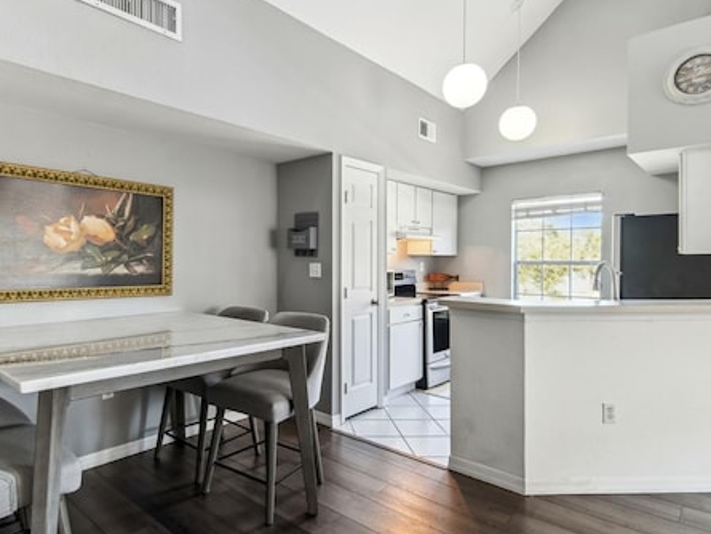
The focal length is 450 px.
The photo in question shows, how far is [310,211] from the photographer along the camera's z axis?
3675 millimetres

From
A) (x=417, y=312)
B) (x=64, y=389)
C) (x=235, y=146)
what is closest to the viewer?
(x=64, y=389)

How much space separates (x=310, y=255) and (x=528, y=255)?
10.2 feet

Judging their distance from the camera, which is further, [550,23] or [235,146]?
[550,23]

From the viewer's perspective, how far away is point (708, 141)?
143 inches

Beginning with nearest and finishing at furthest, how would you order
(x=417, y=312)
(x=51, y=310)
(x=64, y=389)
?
(x=64, y=389), (x=51, y=310), (x=417, y=312)

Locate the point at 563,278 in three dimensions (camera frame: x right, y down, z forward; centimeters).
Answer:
(232, 13, 542)

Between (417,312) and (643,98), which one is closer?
(643,98)

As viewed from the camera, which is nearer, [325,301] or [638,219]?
[325,301]

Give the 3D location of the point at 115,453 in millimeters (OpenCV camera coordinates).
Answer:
(-1600, 1235, 2836)

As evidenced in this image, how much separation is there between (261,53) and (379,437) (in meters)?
2.91

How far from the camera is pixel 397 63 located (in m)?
4.19

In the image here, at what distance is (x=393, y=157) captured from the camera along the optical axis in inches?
168

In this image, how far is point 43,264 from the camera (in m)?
2.46

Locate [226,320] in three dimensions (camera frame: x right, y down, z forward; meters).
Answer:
(-0.82, 0.33, 2.72)

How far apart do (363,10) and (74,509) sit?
12.7 feet

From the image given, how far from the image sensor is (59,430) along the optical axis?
141 cm

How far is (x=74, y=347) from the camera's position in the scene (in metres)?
1.82

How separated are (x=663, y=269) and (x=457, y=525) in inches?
138

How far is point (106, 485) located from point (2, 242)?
1.53 meters

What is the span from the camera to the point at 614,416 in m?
2.75

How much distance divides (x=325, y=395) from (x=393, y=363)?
90 cm

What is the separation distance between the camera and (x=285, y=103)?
314 cm
